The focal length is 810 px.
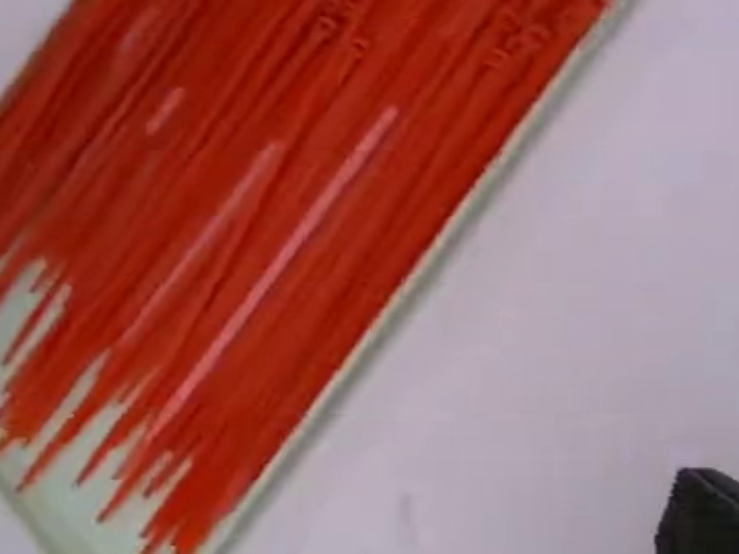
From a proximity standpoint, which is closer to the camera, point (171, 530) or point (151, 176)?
point (171, 530)

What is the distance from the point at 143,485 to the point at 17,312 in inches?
4.67

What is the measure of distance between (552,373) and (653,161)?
9.1 cm

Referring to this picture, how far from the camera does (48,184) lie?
412mm

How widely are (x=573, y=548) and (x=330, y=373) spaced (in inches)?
4.33

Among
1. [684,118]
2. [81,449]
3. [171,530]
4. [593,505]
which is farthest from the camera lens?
[81,449]

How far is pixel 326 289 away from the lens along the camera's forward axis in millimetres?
346

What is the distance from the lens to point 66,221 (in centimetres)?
40.2

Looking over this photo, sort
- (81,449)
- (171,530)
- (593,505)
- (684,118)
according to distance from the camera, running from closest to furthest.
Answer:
(593,505) < (684,118) < (171,530) < (81,449)

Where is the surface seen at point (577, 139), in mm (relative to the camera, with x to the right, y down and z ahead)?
(83, -56, 336)

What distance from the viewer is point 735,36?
32.7cm

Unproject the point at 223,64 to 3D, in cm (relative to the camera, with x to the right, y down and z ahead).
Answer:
(-7.3, -10.6, 39.2)

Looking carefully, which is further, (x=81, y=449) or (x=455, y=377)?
(x=81, y=449)

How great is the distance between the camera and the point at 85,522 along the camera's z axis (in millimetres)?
362

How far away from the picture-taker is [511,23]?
34.3 cm

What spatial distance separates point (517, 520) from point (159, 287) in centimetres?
18.5

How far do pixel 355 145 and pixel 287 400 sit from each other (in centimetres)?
11.4

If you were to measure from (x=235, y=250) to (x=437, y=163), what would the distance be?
0.323ft

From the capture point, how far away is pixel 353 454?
0.335 metres

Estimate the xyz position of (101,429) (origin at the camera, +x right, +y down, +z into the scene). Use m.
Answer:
(-0.125, 0.071, 0.371)

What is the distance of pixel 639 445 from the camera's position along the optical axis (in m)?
0.305

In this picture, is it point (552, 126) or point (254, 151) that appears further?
point (254, 151)

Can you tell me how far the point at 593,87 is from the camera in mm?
339
